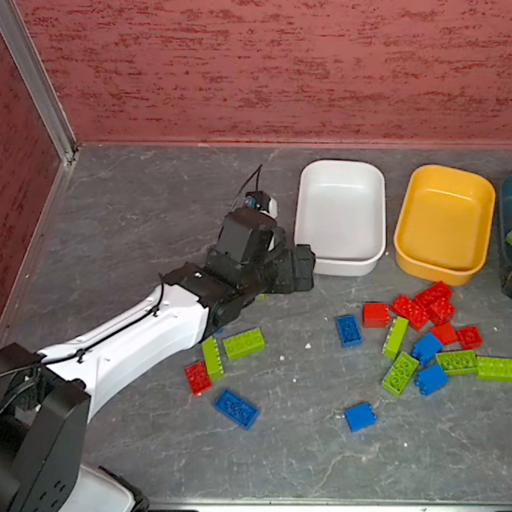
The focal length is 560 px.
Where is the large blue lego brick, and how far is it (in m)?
(237, 410), 0.859 m
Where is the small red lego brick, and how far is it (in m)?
(196, 375), 0.891 m
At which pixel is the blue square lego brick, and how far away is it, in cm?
(360, 416), 87.0 cm
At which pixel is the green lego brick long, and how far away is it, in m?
(237, 347), 0.923 m
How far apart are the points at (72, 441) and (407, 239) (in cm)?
73.5
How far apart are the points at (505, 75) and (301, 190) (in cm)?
47.7
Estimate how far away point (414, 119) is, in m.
1.206
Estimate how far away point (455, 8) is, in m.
1.000
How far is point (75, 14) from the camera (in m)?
1.017
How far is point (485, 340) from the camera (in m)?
0.939
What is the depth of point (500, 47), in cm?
107.2
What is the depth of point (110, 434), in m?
0.846
